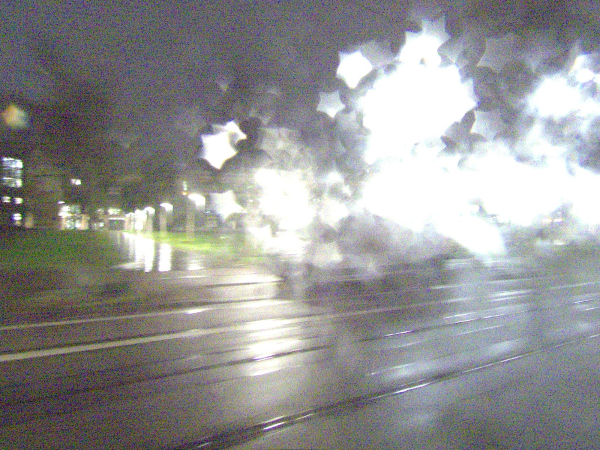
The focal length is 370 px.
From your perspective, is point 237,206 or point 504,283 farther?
point 237,206

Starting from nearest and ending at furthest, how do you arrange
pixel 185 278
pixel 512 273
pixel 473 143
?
pixel 185 278, pixel 512 273, pixel 473 143

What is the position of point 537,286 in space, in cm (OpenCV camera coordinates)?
(633, 158, 993)

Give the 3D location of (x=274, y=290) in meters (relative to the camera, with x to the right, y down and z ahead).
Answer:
(-0.65, 1.57, 9.27)

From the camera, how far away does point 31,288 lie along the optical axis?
7.94 metres

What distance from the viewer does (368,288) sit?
1008cm

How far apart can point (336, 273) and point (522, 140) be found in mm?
12591

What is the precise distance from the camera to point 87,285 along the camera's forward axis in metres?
8.42

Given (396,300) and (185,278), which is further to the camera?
(396,300)

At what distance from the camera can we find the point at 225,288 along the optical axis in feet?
30.4

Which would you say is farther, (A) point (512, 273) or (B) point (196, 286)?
(A) point (512, 273)

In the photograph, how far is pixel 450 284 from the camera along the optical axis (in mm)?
10106

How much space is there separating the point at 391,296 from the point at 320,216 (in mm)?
3206

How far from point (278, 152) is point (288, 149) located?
1.56 ft

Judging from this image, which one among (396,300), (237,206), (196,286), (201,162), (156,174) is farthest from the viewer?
(237,206)

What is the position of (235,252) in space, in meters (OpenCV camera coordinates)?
(-3.07, 1.27, 17.42)

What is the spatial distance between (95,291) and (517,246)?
2755cm

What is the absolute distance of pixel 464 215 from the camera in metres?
29.9

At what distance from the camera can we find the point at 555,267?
15898mm

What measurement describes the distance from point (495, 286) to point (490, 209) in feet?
68.7

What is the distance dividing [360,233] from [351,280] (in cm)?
166

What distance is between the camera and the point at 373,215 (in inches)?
420

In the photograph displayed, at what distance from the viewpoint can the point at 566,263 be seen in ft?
54.4
